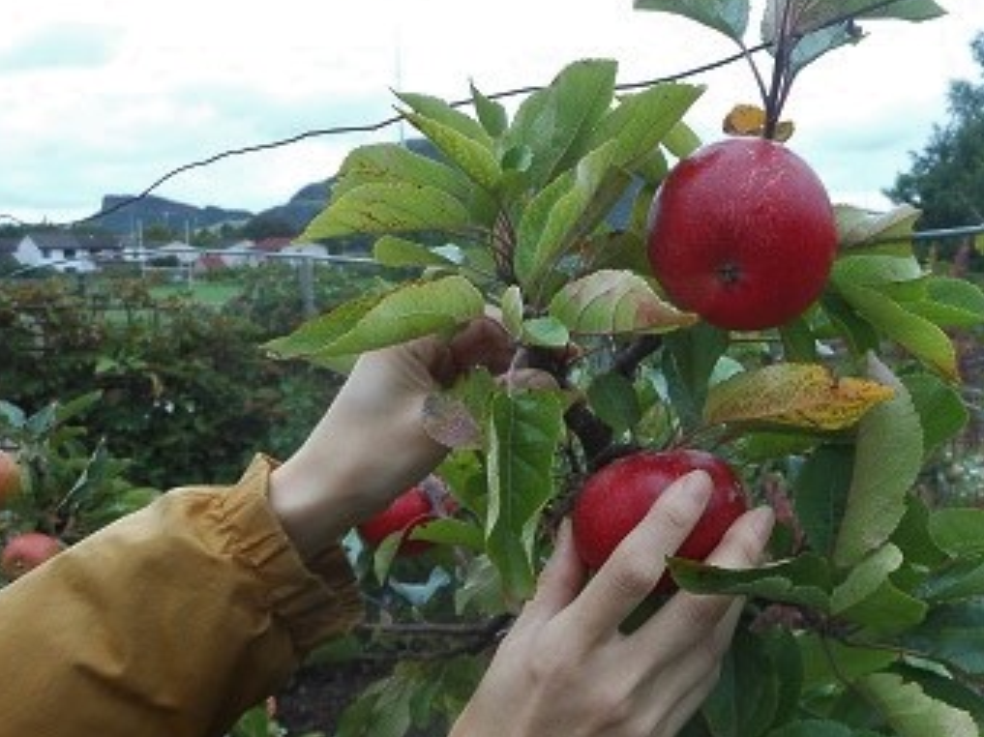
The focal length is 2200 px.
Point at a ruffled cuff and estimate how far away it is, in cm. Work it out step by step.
Location: (283, 570)
Endpoints: (236, 483), (338, 633)
Apparent size = sqrt((338 - 236)^2 + (633 - 483)^2) = 181 px
True size ≈ 8.3 cm
Distance from the camera = focal length * true size / apparent size = 2200 * 8.3 / 181 = 100.9 cm
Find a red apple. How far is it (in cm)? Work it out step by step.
Location: (741, 233)
Endpoints: (700, 149), (788, 320)
Apparent size = sqrt((788 - 700)^2 + (320 - 149)^2) = 192 px
True size ≈ 7.4 cm
Distance from the camera = focal length * true size / apparent size = 2200 * 7.4 / 192 = 84.8 cm
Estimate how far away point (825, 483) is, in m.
0.87
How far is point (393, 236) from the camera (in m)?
0.90
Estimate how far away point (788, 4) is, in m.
0.86
